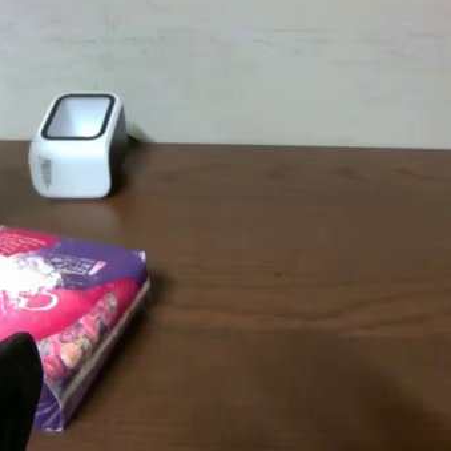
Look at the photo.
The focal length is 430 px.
[request] Dragging both straight at the camera, does the small white box-shaped barcode scanner at (x=76, y=153) reach it after the pink-purple package at (x=47, y=285)?
[reply] yes
[request] If a perception system reported the pink-purple package at (x=47, y=285)'s side relative to the gripper in the camera view with left and right swapped by a bug, which side would it report, left or right?
[reply] right
[request] If a lamp at the camera lit two equally pale objects, which would get more light, the pink-purple package at (x=47, y=285) or the small white box-shaped barcode scanner at (x=76, y=153)?
[reply] the pink-purple package
[request] If the image is read out row by row starting from the top, is the pink-purple package at (x=47, y=285) reached after the small white box-shaped barcode scanner at (x=76, y=153)?
[reply] yes
